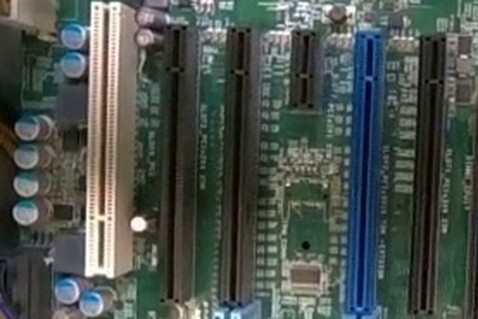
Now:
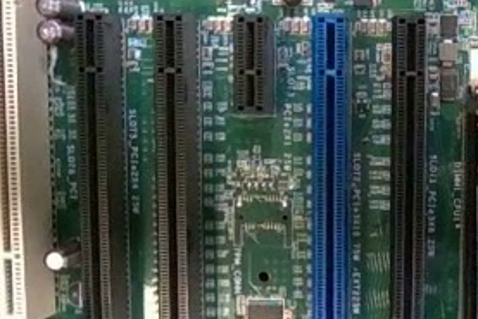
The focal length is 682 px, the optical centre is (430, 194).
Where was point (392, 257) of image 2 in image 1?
[413, 232]
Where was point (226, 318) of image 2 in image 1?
[273, 278]
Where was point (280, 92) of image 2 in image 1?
[325, 93]
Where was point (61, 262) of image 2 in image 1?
[143, 225]
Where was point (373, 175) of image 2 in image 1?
[399, 164]
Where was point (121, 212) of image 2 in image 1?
[191, 188]
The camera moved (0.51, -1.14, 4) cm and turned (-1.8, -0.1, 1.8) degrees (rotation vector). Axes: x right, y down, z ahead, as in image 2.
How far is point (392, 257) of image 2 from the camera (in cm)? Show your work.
Same point in image 1: (413, 232)
Lens distortion: small
Corrected for the turn = (413, 232) rotated by (1.8, 0.1, -1.8) degrees = (415, 211)
Parallax in y = 211 − 257 = -46 px
Pixels from centre = 211 − 194 = 17 px
Depth = (focal length × move down − pixels from centre × move ahead) ÷ parallax = (682 × (-1.14) − 17 × 4) ÷ (-46) = (-777.48 − 68) ÷ (-46) = -845.48 ÷ (-46) = 18.4 cm
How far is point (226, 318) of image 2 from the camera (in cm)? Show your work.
Same point in image 1: (273, 278)
Lens distortion: small
Corrected for the turn = (273, 278) rotated by (1.8, 0.1, -1.8) degrees = (277, 261)
Parallax in y = 261 − 318 = -57 px
Pixels from centre = 261 − 194 = 67 px
Depth = (focal length × move down − pixels from centre × move ahead) ÷ parallax = (682 × (-1.14) − 67 × 4) ÷ (-57) = (-777.48 − 268) ÷ (-57) = -1045.48 ÷ (-57) = 18.3 cm
